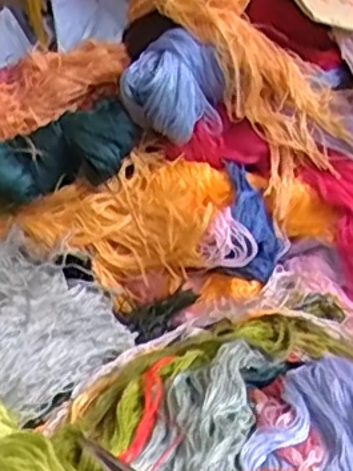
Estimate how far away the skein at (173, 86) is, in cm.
72.7
